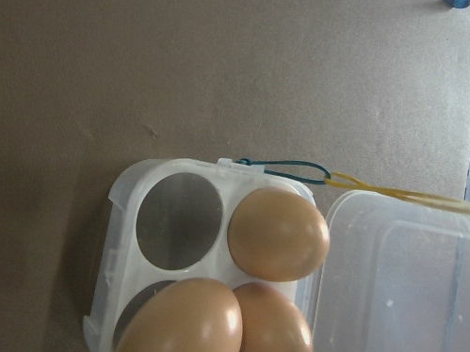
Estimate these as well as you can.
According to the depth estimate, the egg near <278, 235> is 19.3 cm from the camera.
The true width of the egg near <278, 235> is 4.5 cm.
